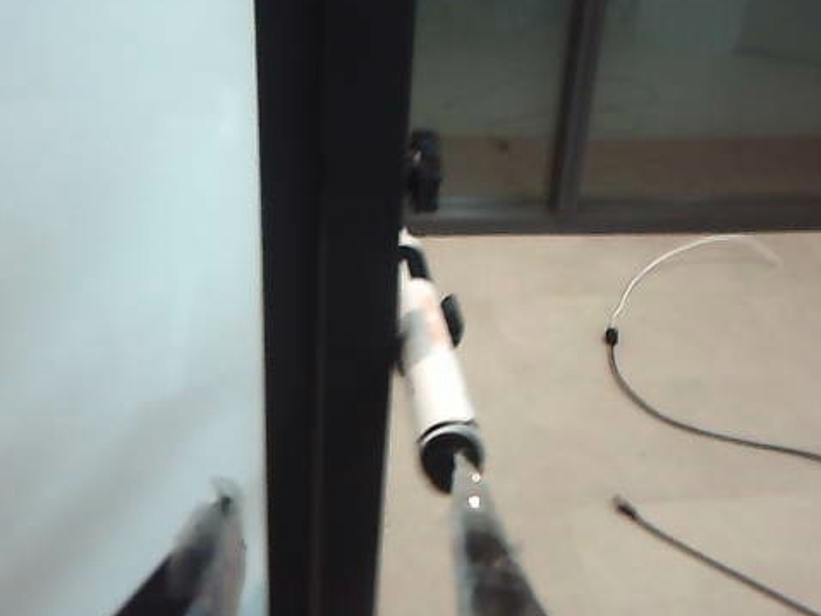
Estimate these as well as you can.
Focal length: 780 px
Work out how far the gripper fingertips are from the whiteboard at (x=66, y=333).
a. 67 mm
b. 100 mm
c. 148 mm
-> c
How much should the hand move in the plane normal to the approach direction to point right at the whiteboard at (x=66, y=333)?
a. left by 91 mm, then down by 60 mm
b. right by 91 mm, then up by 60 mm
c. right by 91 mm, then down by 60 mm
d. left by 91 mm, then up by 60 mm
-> a
